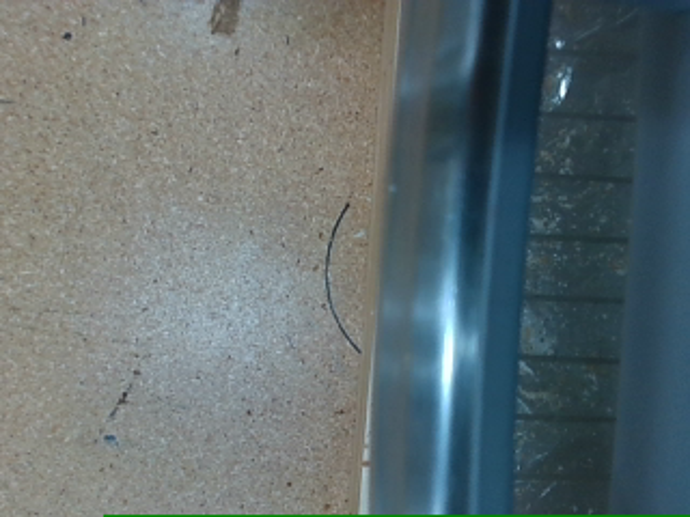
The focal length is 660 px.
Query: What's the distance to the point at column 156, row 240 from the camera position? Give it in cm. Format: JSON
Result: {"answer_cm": 32}
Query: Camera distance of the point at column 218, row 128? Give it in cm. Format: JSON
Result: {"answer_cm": 32}
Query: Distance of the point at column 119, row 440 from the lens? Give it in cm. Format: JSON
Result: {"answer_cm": 33}
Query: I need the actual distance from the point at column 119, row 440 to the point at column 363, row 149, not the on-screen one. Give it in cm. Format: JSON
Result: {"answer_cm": 19}
